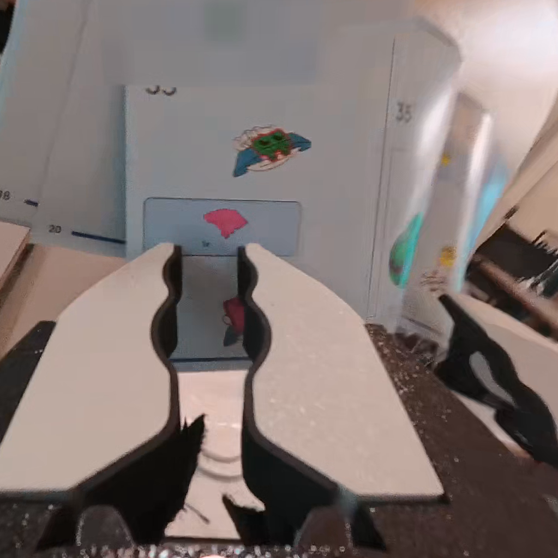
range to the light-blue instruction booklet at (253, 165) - 14.5 cm
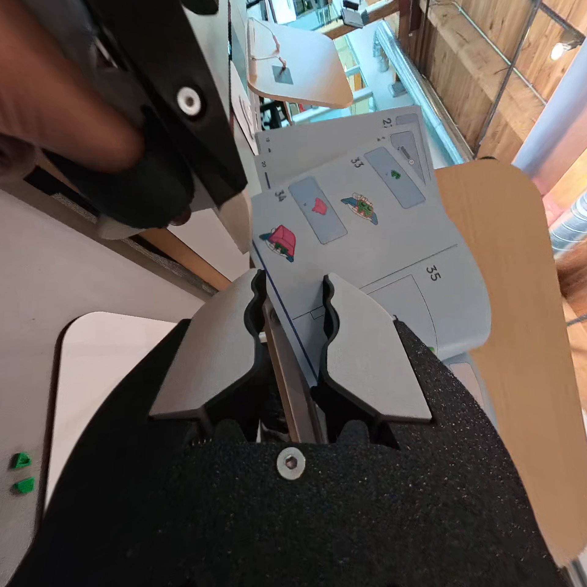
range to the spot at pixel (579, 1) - 221.3 cm
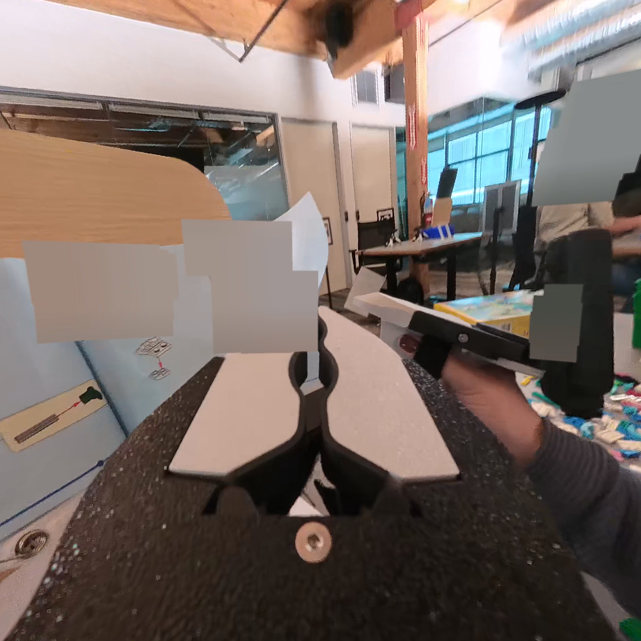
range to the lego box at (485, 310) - 74.2 cm
